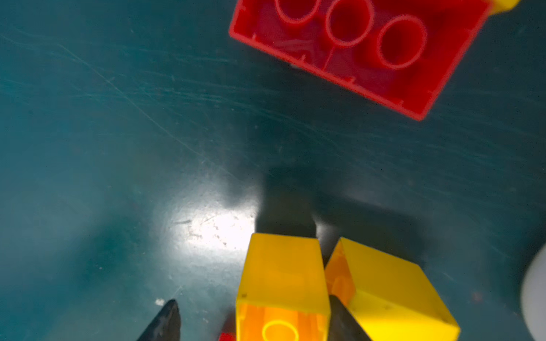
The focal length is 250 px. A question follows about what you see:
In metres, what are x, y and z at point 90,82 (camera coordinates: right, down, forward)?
(-0.083, -0.037, 0.103)

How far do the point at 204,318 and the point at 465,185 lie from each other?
5.74 inches

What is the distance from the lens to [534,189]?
108mm

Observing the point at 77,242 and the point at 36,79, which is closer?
the point at 36,79

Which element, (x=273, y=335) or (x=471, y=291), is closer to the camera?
(x=273, y=335)

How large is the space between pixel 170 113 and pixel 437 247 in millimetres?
132

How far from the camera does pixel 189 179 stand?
0.380 ft

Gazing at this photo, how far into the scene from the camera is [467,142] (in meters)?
0.104

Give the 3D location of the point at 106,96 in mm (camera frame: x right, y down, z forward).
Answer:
(-76, -32, 105)

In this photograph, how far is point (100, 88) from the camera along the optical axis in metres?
0.104

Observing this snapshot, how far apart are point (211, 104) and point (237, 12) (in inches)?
1.51

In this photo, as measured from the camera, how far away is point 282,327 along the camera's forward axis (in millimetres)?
88

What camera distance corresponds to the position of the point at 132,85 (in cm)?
10.3

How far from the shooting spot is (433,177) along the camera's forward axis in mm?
109

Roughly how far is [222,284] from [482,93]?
13.9 cm

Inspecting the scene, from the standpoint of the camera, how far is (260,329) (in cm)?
8.8
